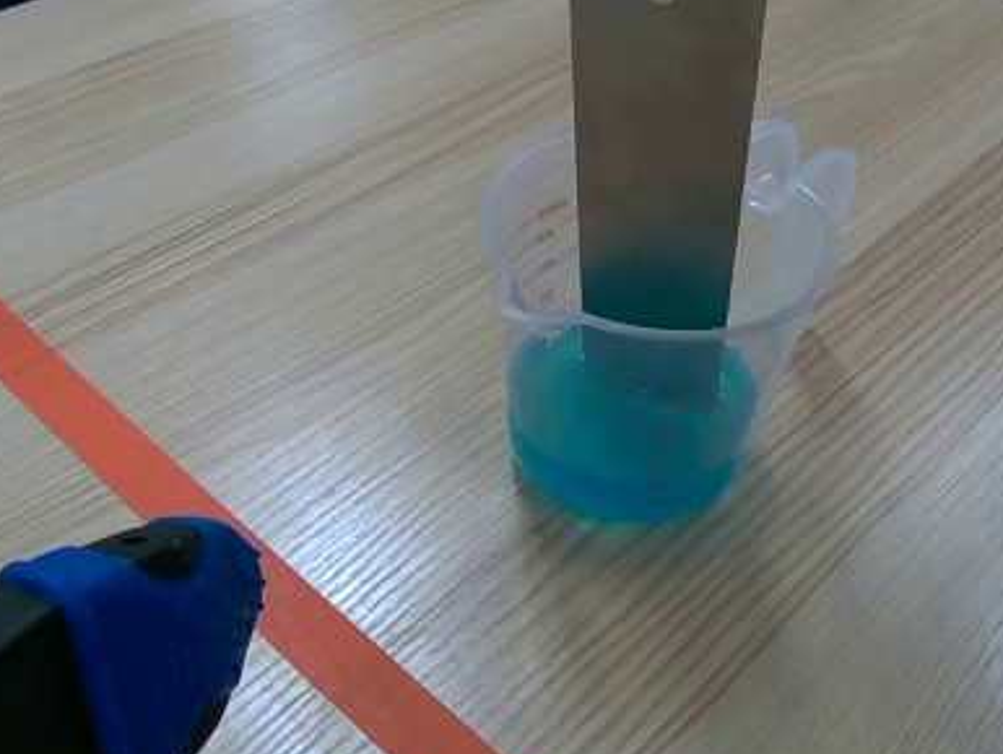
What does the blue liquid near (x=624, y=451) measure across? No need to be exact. 7 cm
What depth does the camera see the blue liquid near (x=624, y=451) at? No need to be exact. 28 cm
